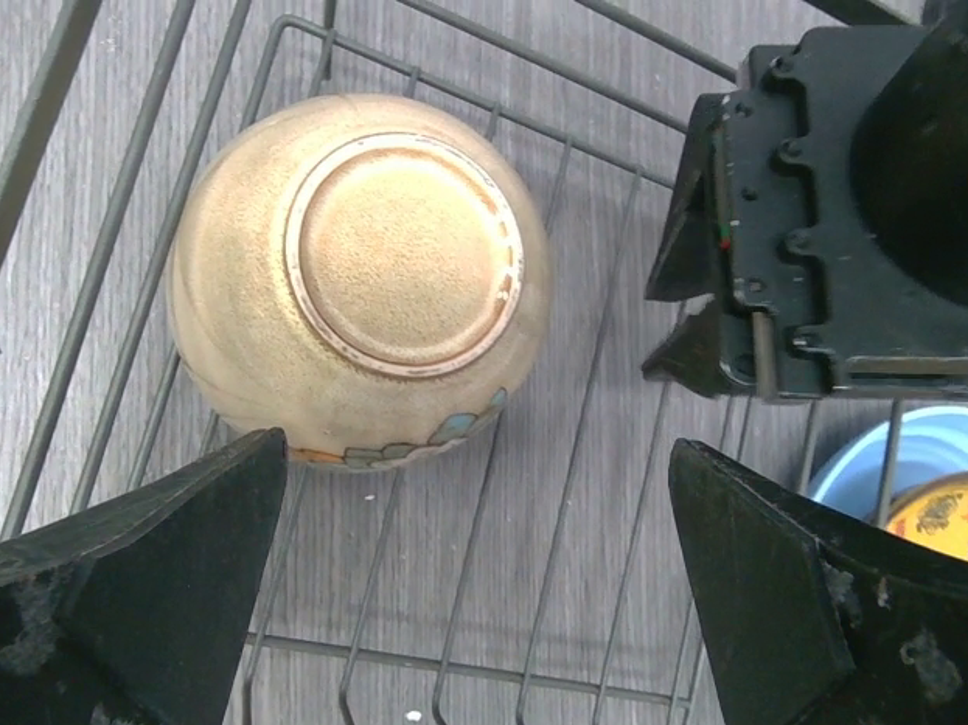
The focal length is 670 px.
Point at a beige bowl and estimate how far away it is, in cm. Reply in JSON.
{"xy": [359, 272], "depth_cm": 15.5}
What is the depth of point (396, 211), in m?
0.158
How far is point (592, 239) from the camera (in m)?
0.274
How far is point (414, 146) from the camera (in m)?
0.159
